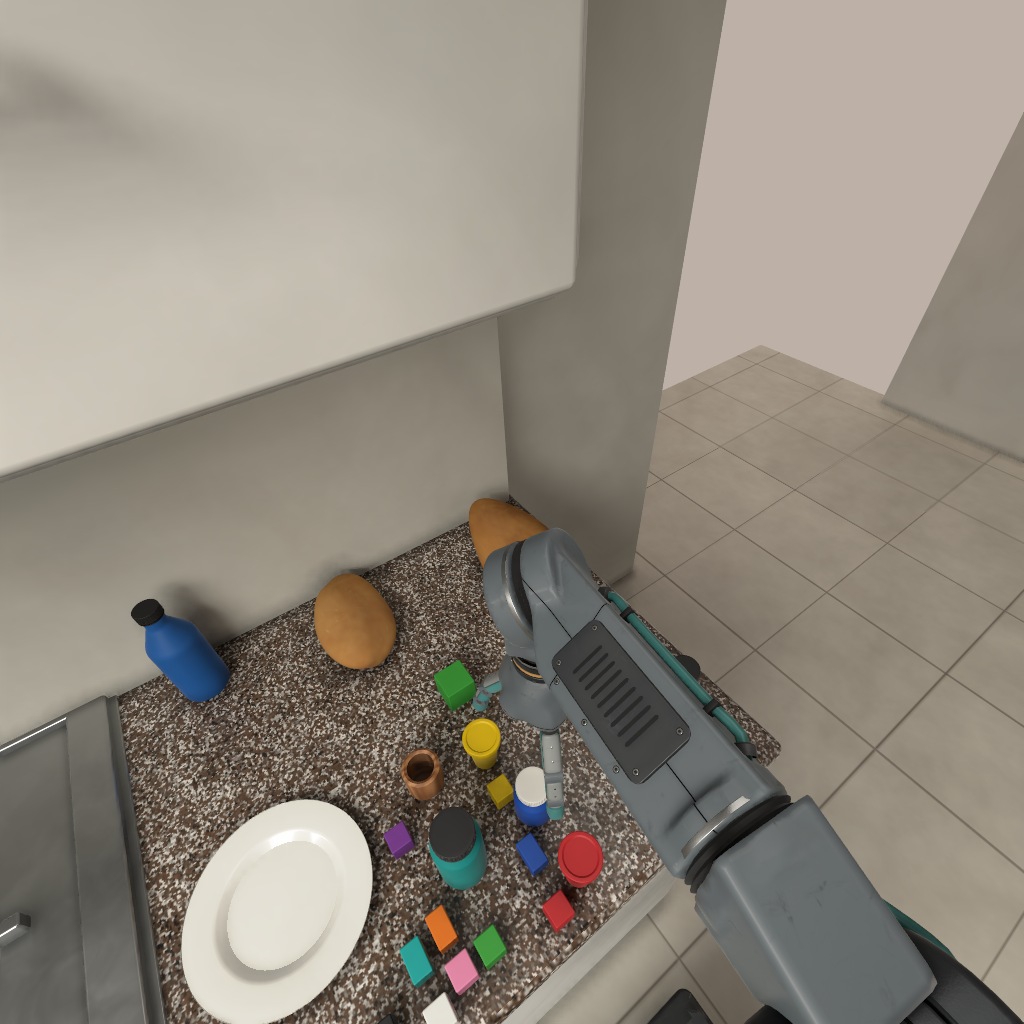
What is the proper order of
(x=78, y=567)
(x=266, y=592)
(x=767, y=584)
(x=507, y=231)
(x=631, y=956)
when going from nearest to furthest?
(x=507, y=231) → (x=78, y=567) → (x=266, y=592) → (x=631, y=956) → (x=767, y=584)

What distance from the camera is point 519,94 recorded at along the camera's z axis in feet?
0.986

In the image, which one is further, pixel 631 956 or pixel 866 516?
pixel 866 516

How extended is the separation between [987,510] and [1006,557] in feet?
0.990

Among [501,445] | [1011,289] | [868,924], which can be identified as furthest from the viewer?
[1011,289]

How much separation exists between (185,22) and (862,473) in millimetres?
3106

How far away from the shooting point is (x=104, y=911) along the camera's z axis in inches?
27.30

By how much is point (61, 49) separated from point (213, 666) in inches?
35.24

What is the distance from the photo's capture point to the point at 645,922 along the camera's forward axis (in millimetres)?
1416

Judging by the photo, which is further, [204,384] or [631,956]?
[631,956]

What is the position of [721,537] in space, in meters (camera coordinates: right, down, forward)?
(0.944, 0.115, 2.407)

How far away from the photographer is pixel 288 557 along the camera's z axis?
38.88 inches

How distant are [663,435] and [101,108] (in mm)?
2969

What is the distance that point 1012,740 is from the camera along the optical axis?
1709mm

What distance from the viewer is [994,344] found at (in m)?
2.576

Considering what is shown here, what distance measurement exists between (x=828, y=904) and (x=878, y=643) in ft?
7.066

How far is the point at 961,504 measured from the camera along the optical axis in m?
2.488

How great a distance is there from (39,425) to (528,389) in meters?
1.161

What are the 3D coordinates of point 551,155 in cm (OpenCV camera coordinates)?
(2.4, -22.1, 33.1)

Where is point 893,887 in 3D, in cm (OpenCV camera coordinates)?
(103.2, 101.6, 144.5)

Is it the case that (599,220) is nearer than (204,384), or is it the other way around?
(204,384)

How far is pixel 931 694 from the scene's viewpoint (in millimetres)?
1832

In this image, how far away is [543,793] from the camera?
712 mm
